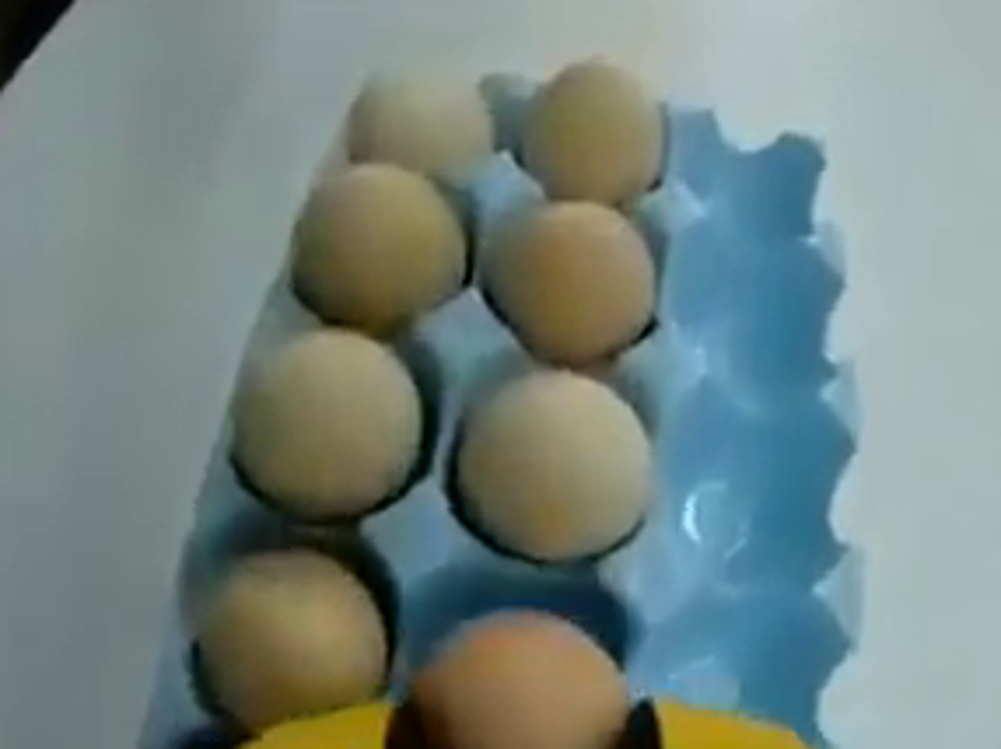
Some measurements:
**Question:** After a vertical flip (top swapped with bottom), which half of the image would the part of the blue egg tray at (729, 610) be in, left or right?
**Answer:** Right

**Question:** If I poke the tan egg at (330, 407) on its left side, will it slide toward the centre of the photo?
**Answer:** Yes

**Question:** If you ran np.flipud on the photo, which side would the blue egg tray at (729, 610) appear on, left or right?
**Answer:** Right

